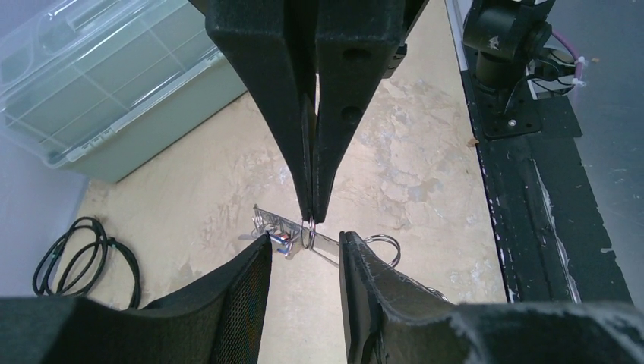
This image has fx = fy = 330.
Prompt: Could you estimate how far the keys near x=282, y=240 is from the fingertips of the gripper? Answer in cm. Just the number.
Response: 31.6

